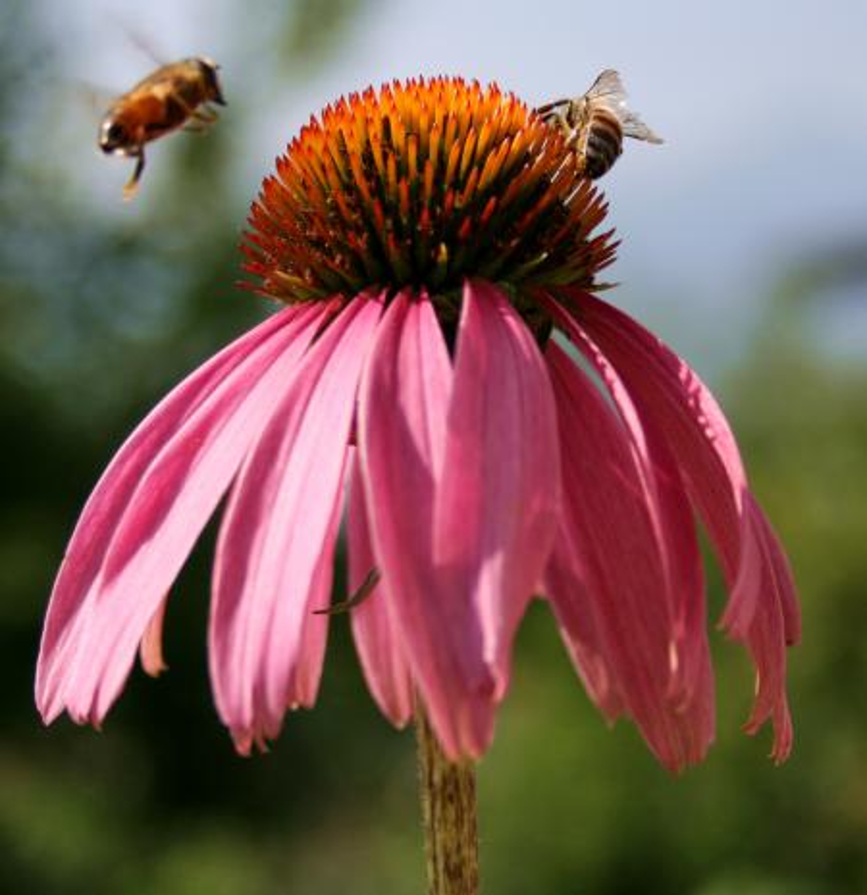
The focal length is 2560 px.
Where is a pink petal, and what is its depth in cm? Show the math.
Location: (465, 489)
Edge pixels: (461, 755), (465, 289)
Size in the image = sqrt((465 - 461)^2 + (755 - 289)^2) = 466 px
Actual size: about 4.0 cm
Depth = focal length * actual size / size in the image = 2560 * 4.0 / 466 = 22.0 cm
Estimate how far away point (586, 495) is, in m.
0.246
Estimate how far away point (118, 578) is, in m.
0.242
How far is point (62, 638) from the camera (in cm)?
24.5
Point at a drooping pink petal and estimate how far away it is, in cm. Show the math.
Location: (409, 520)
Edge pixels: (390, 305), (455, 755)
Size in the image = sqrt((455 - 390)^2 + (755 - 305)^2) = 455 px
Actual size: about 3.9 cm
Depth = focal length * actual size / size in the image = 2560 * 3.9 / 455 = 21.9 cm
